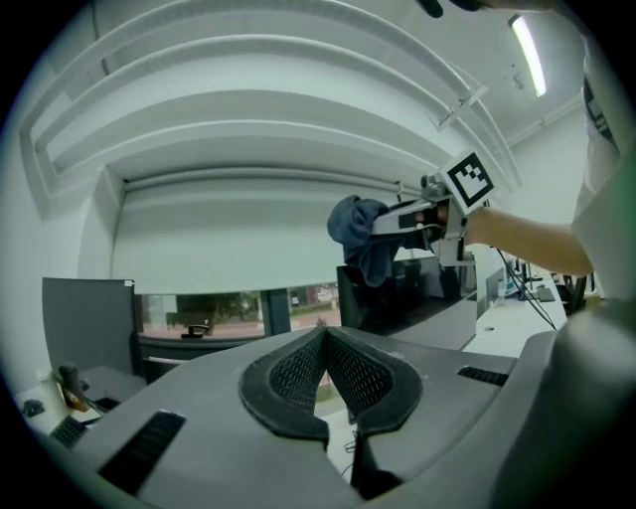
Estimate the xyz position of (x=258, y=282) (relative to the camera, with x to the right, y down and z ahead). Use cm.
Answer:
(-26.8, 12.5, 60.8)

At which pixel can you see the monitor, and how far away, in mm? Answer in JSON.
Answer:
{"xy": [397, 297], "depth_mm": 295}

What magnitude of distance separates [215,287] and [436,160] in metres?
1.691

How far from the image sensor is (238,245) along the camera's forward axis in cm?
61.2

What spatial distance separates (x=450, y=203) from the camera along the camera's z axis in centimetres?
14.4

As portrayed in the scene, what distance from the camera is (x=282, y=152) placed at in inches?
24.91

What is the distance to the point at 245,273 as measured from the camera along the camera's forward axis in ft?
1.968

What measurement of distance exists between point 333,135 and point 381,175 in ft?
1.375

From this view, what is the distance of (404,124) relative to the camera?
0.674 m

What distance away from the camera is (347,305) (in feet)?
0.869

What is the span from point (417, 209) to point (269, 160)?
0.750m

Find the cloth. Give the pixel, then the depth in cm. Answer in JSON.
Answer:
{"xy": [359, 239], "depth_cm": 20.7}

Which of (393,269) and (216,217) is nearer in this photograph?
(393,269)

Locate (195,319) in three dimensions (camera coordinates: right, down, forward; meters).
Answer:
(-0.623, 0.326, 0.576)

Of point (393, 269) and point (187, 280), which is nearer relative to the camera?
point (393, 269)

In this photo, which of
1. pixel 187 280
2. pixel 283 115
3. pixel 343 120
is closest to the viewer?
pixel 187 280

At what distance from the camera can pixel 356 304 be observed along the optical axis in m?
0.262

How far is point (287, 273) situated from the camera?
65.2 centimetres

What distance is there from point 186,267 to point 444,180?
0.842 metres
